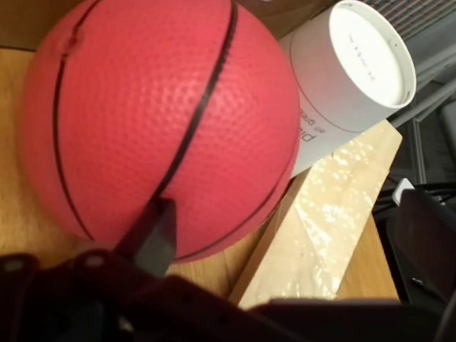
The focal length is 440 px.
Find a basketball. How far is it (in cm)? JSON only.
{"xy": [163, 105], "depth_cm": 14.0}
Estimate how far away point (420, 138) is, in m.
2.060
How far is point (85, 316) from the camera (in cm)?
11.3
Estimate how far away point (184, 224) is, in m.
0.155
